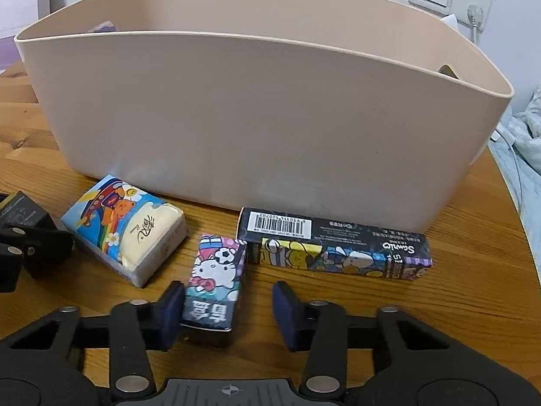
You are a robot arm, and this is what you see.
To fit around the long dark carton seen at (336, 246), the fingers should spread 1.1 inches.
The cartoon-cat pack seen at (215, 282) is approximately 1.0 inches in width.
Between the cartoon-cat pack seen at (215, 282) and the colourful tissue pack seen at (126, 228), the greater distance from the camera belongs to the colourful tissue pack.
